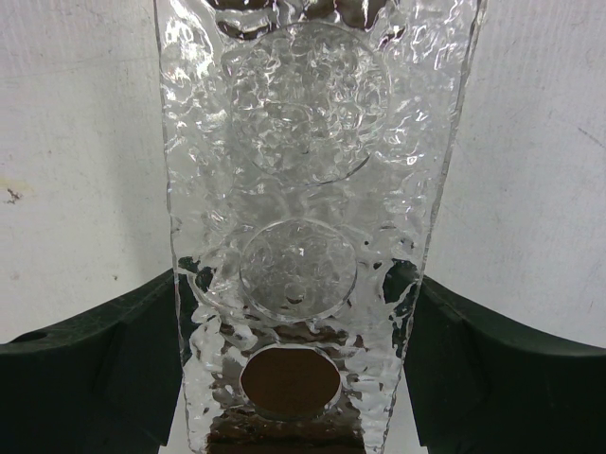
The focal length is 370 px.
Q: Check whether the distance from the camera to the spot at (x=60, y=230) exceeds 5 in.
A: Yes
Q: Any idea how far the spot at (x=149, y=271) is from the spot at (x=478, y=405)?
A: 6.6 in
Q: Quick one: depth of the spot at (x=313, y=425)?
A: 4.6 in
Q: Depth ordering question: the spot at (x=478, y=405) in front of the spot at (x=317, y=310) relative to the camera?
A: Yes
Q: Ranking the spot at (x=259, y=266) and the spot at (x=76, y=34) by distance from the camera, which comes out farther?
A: The spot at (x=76, y=34)
